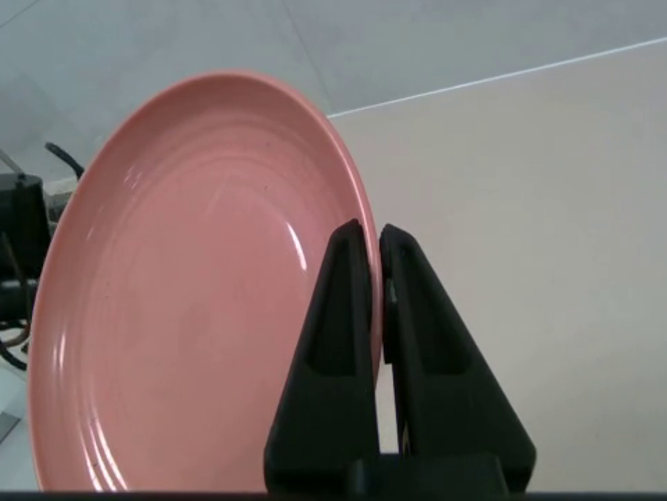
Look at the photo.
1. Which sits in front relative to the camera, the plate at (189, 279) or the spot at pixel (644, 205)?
The closer one is the plate at (189, 279).
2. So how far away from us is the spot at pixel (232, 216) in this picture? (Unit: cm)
Around 17.0 cm.
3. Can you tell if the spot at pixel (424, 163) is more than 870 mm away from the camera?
No.
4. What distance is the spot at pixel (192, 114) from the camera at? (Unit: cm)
Somewhere near 17.6 cm.
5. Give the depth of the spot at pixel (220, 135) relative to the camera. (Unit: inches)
Depth: 6.8 in.
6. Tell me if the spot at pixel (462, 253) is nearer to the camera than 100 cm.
Yes.
